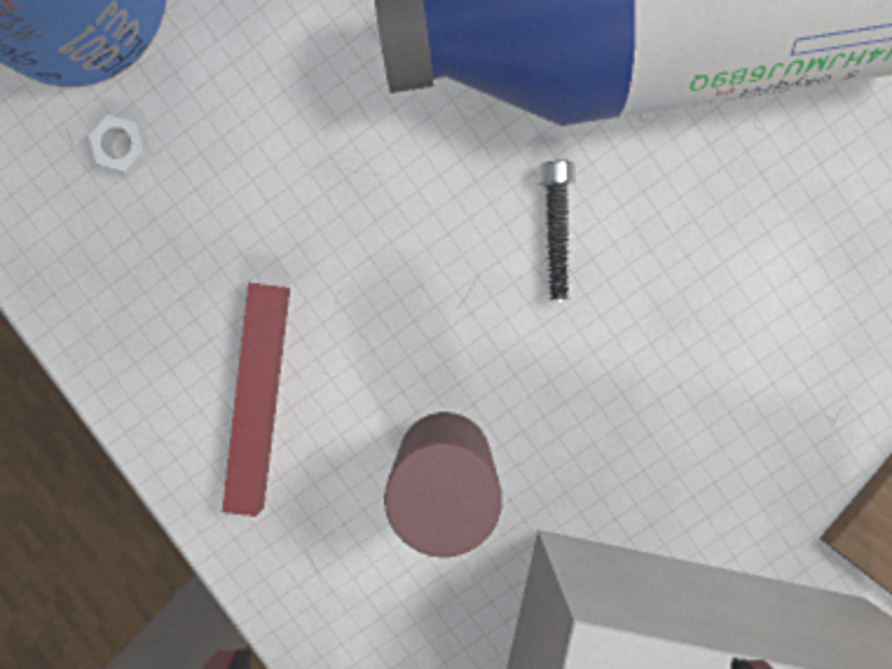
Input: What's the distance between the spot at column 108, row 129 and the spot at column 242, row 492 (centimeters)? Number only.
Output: 12.6
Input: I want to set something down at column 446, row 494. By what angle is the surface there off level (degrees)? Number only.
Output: 0
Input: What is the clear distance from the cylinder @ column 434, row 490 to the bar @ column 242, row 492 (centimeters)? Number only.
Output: 4.4
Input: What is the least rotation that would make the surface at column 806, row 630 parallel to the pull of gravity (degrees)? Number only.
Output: 0
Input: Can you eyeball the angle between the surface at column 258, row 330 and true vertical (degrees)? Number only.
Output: 90
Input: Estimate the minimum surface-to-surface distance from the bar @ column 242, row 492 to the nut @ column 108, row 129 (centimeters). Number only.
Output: 5.4
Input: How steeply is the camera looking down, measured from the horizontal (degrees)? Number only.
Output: 88
